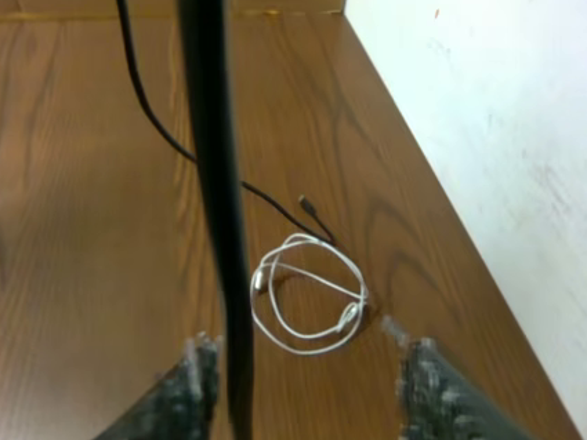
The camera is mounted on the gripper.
| white wall in frame | YES |
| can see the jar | NO |
